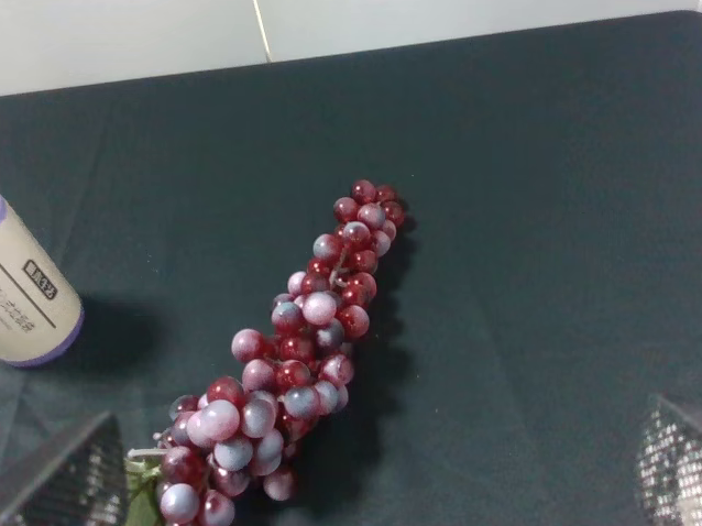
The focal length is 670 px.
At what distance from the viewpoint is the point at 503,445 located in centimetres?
38.7

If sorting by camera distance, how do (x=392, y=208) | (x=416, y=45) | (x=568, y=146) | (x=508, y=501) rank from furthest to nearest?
1. (x=416, y=45)
2. (x=568, y=146)
3. (x=392, y=208)
4. (x=508, y=501)

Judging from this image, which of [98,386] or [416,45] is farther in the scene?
[416,45]

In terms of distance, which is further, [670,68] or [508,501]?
[670,68]

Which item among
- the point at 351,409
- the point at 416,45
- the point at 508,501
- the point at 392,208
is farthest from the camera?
the point at 416,45

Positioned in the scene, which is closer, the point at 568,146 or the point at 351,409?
the point at 351,409

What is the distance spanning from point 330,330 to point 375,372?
0.050 m

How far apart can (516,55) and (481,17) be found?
5.3cm

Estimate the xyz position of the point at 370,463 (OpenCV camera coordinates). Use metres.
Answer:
(0.011, 0.116, 0.387)

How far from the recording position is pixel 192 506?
1.104ft

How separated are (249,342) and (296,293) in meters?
0.058

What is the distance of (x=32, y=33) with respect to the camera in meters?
0.637

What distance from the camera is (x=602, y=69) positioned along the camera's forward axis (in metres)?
0.611

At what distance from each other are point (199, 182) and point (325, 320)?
0.230 m

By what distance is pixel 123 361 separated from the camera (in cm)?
45.1

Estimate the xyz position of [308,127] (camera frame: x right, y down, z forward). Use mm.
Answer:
(-38, -121, 598)

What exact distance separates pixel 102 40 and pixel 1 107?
0.407 ft

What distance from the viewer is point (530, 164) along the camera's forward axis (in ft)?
1.767

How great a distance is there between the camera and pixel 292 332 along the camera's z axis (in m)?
0.395

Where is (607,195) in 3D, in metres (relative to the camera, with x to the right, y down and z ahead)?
(0.194, -0.051, 0.508)

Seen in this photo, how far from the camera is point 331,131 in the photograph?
59.0 centimetres

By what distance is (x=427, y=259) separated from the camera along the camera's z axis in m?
0.483

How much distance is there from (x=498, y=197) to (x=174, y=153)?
28.3 cm
